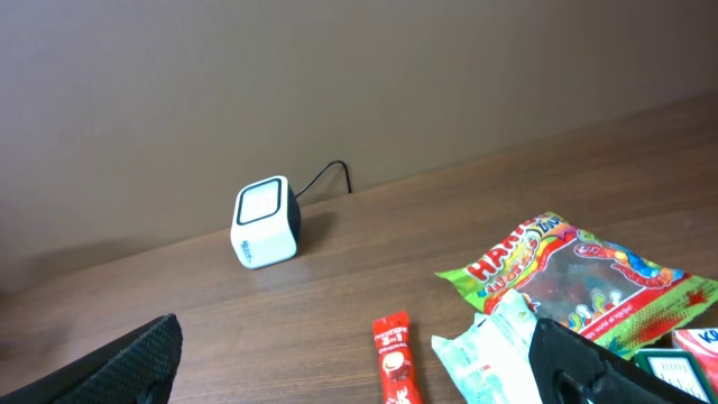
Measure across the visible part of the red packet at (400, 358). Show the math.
Actual size ≈ 2.6 cm
Endpoints: (380, 361), (412, 357)
Size in the image = sqrt((412 - 380)^2 + (361 - 357)^2) = 32 px
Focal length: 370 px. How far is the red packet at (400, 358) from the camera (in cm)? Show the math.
Distance from the camera = focal length * actual size / size in the image = 370 * 2.6 / 32 = 30.1 cm
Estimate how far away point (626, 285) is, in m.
0.258
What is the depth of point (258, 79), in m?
0.572
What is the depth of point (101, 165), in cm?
67.8
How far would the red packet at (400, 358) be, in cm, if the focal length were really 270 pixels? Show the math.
Distance from the camera = focal length * actual size / size in the image = 270 * 2.6 / 32 = 21.9 cm
